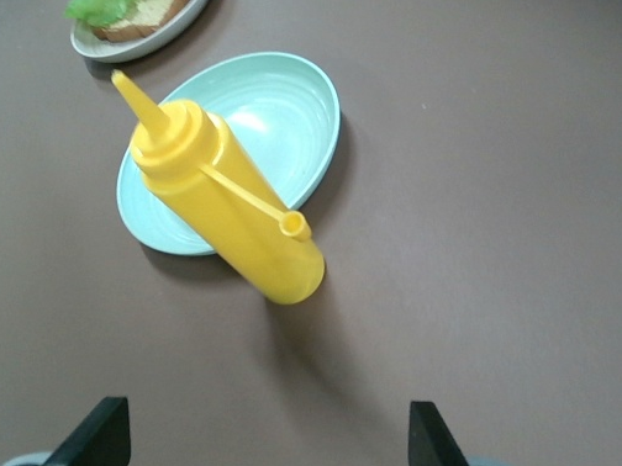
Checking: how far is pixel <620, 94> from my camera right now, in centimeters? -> Its depth is about 30.9 cm.
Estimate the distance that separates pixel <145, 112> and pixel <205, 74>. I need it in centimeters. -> They're about 25.5 cm apart.
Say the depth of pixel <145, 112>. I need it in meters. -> The camera is 0.200 m from pixel <145, 112>.
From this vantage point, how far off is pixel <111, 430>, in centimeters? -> 13.4 cm or so.
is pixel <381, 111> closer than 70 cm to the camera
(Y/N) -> Y
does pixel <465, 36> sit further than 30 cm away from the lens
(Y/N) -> Y
